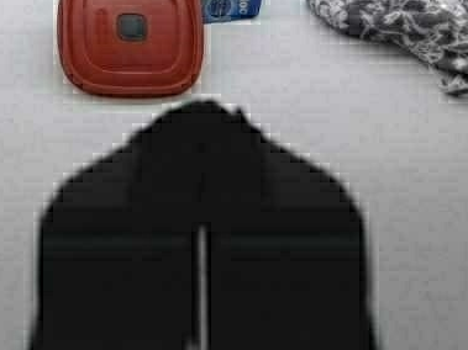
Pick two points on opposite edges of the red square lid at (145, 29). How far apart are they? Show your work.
True span ≈ 13.8 cm
Edges: (58, 29), (203, 29)
Span in pixels = 203 − 58 = 145 px
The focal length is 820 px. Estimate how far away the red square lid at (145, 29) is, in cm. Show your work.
Depth = focal length × true span / span in pixels = 820 × 13.8 / 145 = 78.0 cm
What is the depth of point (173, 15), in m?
0.801
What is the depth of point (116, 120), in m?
0.737
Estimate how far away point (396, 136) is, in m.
0.778
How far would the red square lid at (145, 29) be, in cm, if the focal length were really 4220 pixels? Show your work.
Depth = focal length × true span / span in pixels = 4220 × 13.8 / 145 = 401.6 cm
